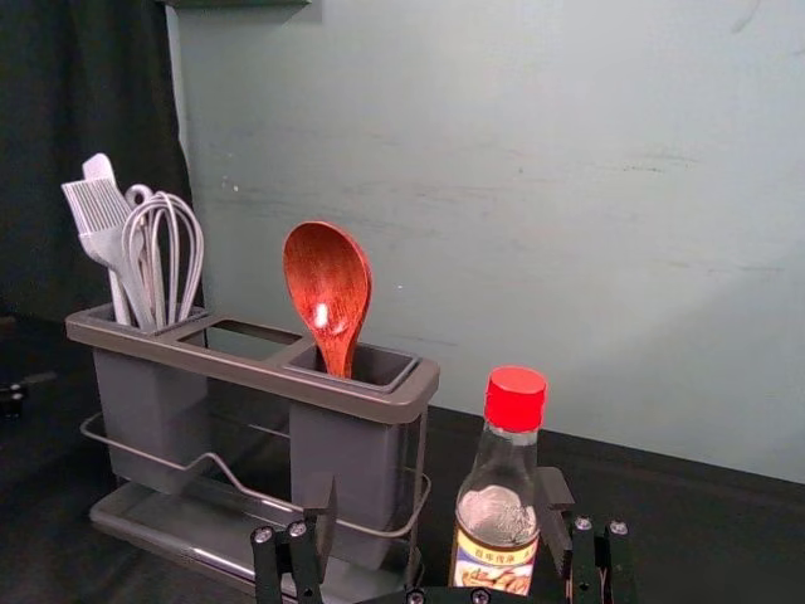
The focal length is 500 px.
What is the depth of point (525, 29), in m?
0.685
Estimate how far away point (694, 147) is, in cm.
66.7
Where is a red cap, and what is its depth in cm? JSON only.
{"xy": [518, 389], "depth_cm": 23.6}
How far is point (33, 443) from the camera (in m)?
0.438
